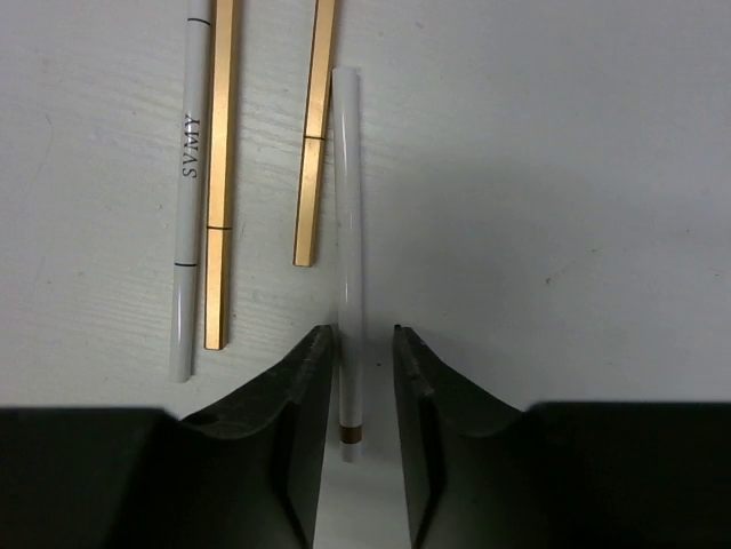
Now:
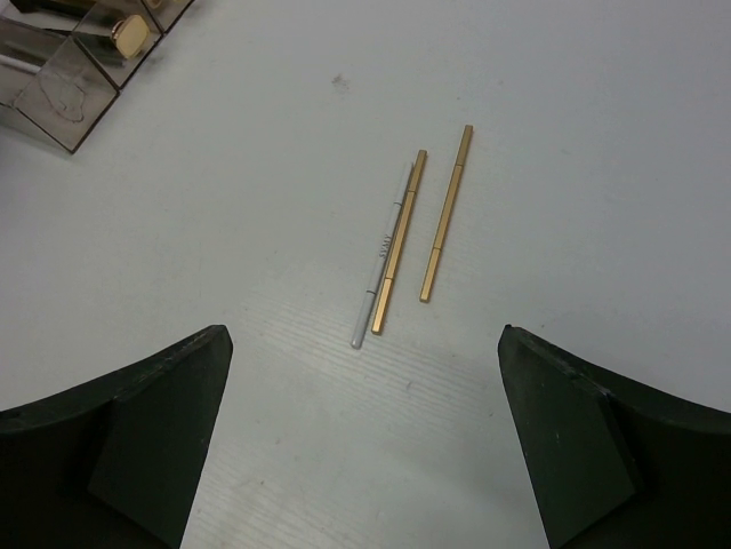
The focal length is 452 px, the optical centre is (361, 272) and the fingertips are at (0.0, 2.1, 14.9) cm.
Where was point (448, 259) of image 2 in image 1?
[342, 159]
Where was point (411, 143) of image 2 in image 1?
out of view
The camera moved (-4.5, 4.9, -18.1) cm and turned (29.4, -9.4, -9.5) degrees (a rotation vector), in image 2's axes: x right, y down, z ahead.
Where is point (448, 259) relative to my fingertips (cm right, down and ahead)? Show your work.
Match in image 1: (342, 159)
Lens distortion: small
Without the rotation = (342, 159) rotated by (-29.4, 9.4, 9.5) degrees = (417, 401)
Shift in y = 401 − 259 = 142 px
Pixels from centre = 401 − 272 = 129 px
Depth = (focal length × move down − pixels from centre × move ahead) ÷ shift = (452 × 4.9 − 129 × (-18.1)) ÷ 142 = (2214.8 − (-2334.9)) ÷ 142 = 4549.7 ÷ 142 = 32.0 cm
Right of the camera = (x − centre x) × depth ÷ focal length = (448 − 361) × 32.0 ÷ 452 = 6.2 cm
Down from the camera = (y − centre y) × depth ÷ focal length = (259 − 272) × 32.0 ÷ 452 = -0.9 cm
From the fingertips = (right, down, depth) − fingertips = (6.2, -0.9, 32.0) − (0.0, 2.1, 14.9) = (6.2, -3.0, 17.1) cm
Between the fingers? no
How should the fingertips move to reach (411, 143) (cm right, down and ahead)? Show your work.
Match in image 1: out of view, so can't triangulate
Depth ≈ 36.5 cm
Right of the camera = (x − centre x) × depth ÷ focal length = (411 − 361) × 36.5 ÷ 452 = 4.0 cm
Down from the camera = (y − centre y) × depth ÷ focal length = (143 − 272) × 36.5 ÷ 452 = -10.4 cm
From the fingertips = (right, down, depth) − fingertips = (4.0, -10.4, 36.5) − (0.0, 2.1, 14.9) = (4.0, -12.5, 21.6) cm
Between the fingers? no
